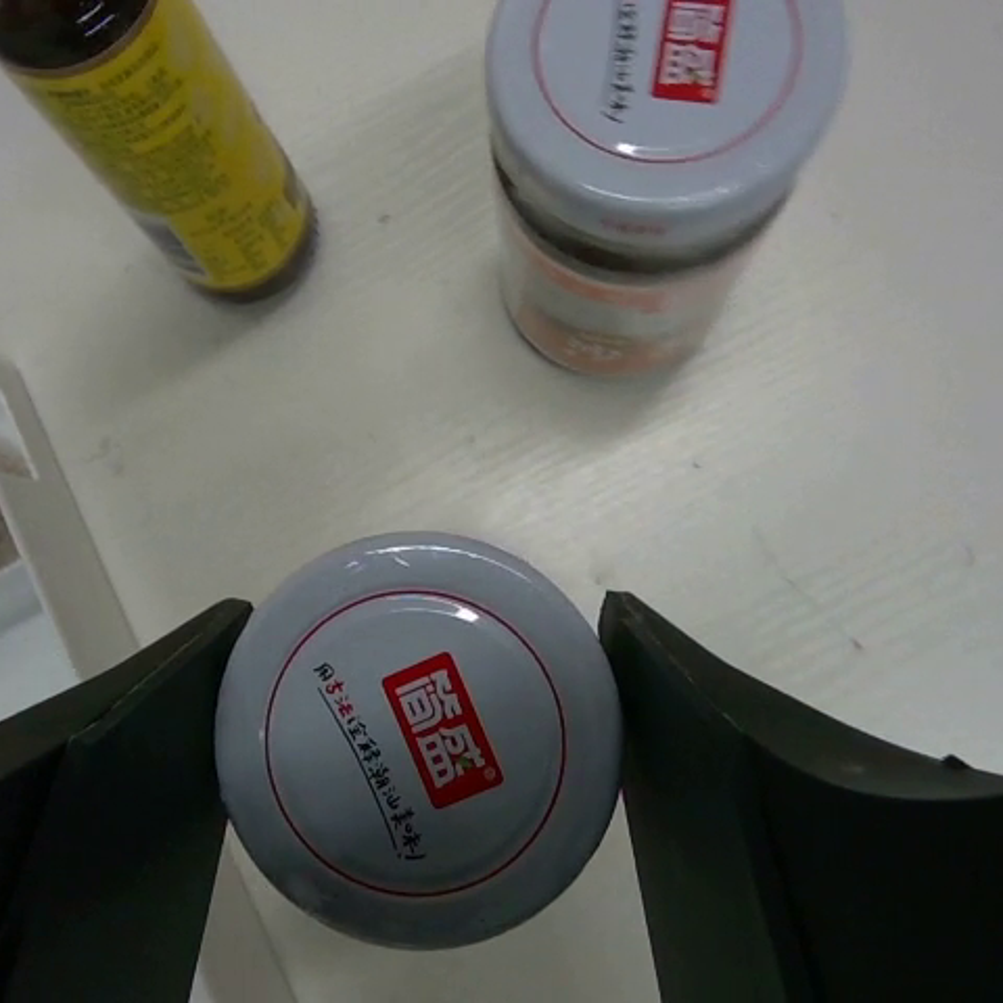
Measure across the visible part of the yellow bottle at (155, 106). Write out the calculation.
True span ≈ 3.6 cm
Edges: (89, 165), (219, 51)
Span in the image = √((219 − 89)² + (165 − 51)²) = 173 px
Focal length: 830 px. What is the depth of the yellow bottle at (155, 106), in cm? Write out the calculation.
Distance = focal length × true span / span in the image = 830 × 3.6 / 173 = 17.3 cm
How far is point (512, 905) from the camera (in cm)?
10.8
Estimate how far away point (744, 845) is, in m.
0.076
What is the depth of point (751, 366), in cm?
22.5
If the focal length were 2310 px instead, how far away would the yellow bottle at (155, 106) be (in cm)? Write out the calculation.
Distance = focal length × true span / span in the image = 2310 × 3.6 / 173 = 48.1 cm
